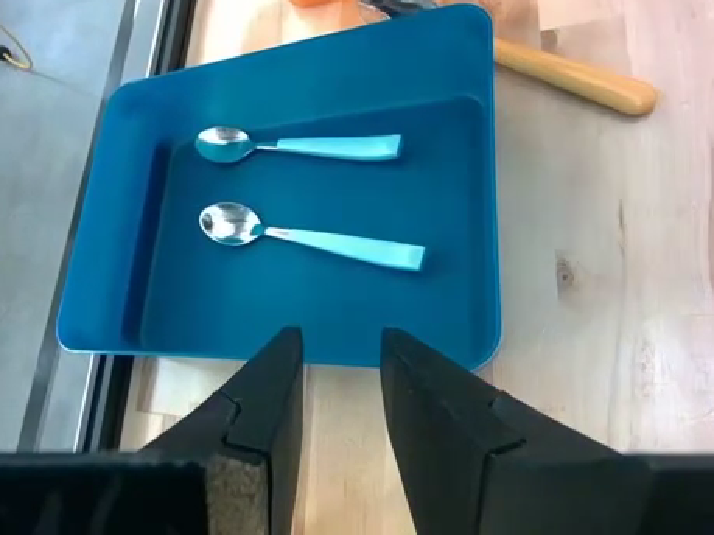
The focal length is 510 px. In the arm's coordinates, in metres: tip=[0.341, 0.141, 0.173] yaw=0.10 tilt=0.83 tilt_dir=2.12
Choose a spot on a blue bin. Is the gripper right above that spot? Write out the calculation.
Blue bin: at (131, 286)
Going straight down, the gripper lands at: (468, 412)
Gap right in the image ≈ -0.216 m
Gap up in the image ≈ 0.092 m
Image right, in the arm's axes = (cos(yaw), sin(yaw)) = (cos(0.10), sin(0.10)) = (0.995, 0.100)
Image up, in the arm's axes = (-sin(yaw), cos(yaw)) = (-0.100, 0.995)
Move = gap right × image right + gap up × image up = -0.216 × (0.995, 0.100) + 0.092 × (-0.100, 0.995) = (-0.224, 0.070) m
Goal = tip + move = (0.341, 0.141) + (-0.224, 0.070) = (0.117, 0.211) m
Length of the move = √((-0.224)² + 0.070²) = 0.235 m
Lined up (within 0.02 m)? 0.235 ≥ 0.02, so no
